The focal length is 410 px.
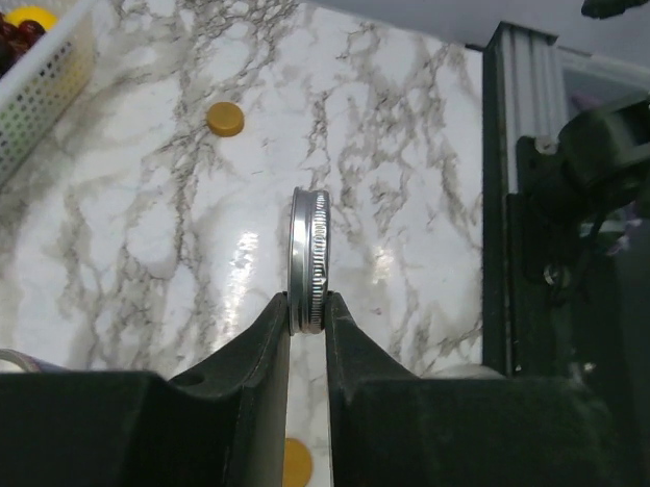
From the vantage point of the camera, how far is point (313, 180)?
0.444m

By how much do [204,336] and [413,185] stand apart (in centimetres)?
27.5

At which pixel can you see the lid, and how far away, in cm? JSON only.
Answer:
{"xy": [309, 261], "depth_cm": 12.5}

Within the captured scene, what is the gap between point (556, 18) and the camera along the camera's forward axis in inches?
23.28

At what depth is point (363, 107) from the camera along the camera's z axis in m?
0.502

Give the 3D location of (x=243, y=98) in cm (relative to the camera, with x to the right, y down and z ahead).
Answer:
(-9.5, -16.9, 47.5)

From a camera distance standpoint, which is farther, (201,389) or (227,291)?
(227,291)

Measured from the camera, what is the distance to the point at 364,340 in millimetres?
98

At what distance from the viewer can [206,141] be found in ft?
1.449

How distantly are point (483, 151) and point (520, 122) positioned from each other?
0.083 m

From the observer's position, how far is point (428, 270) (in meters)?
0.423

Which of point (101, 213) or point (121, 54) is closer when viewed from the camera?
point (101, 213)

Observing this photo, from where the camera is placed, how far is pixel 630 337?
428 millimetres

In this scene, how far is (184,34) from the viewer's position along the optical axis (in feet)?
1.643

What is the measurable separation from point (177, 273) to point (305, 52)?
32.9 cm

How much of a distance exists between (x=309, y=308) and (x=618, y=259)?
48.6 centimetres

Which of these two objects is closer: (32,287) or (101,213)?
(32,287)

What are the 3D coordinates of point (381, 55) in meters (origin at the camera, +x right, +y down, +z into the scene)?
(0.076, -0.251, 0.546)
